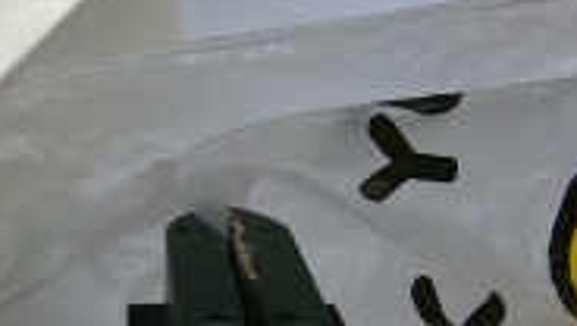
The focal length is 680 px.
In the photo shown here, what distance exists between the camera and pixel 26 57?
9.97 inches

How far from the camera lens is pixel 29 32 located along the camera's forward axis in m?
0.40

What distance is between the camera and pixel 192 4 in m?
0.41

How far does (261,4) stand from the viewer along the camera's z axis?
1.317ft

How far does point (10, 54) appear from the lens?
0.39 meters
